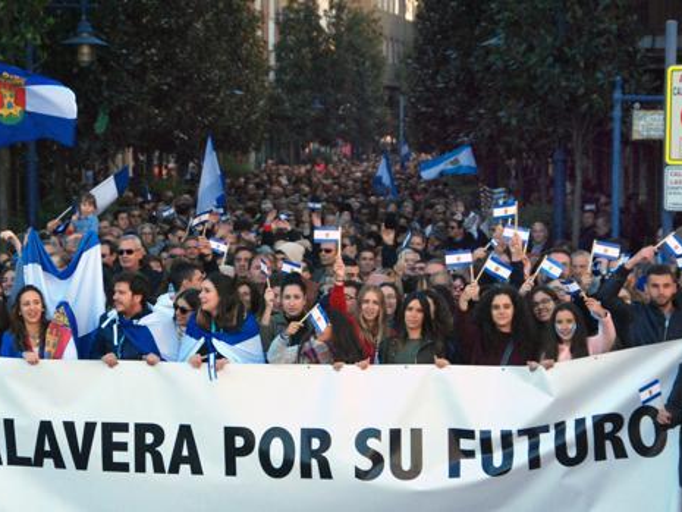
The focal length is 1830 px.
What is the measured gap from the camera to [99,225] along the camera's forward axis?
1887cm

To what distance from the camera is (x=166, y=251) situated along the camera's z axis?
55.4 feet

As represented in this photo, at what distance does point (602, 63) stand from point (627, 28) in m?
0.79

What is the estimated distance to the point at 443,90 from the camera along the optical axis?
4463 cm

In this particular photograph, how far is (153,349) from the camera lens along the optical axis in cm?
1042

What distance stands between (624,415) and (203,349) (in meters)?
2.39

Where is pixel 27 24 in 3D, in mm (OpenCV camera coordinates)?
(-3791, -2799, 21979)

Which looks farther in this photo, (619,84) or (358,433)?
(619,84)

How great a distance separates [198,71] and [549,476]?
3615 centimetres

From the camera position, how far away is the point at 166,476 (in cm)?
968

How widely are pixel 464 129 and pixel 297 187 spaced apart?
30.1ft

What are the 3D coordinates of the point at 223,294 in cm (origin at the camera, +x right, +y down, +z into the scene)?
(-67, 22, 1038)

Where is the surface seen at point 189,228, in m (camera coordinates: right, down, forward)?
(-1.70, -0.31, 20.54)

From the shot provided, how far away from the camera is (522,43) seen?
2659 centimetres

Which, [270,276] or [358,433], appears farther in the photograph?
[270,276]

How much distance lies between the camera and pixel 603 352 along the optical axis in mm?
10186

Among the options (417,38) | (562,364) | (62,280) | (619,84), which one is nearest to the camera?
(562,364)

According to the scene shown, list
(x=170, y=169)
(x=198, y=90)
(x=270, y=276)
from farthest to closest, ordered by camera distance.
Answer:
(x=170, y=169) > (x=198, y=90) > (x=270, y=276)

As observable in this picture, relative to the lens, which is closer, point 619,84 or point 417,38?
point 619,84

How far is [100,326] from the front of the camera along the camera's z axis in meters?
10.9

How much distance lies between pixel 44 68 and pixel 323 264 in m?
15.3

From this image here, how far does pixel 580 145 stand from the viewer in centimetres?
2740

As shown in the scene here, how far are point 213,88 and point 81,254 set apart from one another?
119ft
